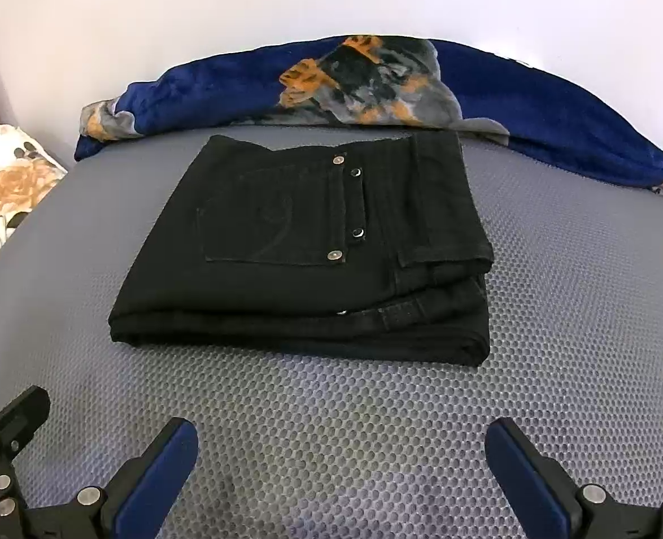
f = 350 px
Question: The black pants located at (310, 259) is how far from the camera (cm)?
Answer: It's about 22.8cm away.

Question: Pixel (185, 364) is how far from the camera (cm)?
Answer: It's about 21.1cm away.

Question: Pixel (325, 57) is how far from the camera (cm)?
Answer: It's about 37.6cm away.

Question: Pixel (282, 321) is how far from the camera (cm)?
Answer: It's about 20.2cm away.

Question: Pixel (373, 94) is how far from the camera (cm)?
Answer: It's about 38.9cm away.

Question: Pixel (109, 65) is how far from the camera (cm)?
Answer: It's about 49.5cm away.

